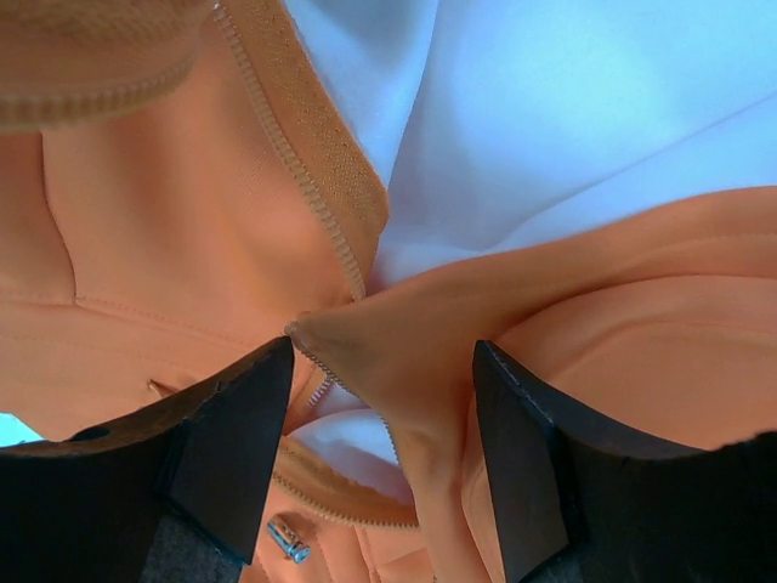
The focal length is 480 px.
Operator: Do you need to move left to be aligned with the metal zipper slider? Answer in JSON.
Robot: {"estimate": true}
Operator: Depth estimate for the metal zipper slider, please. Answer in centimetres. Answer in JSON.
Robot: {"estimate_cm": 21.6}
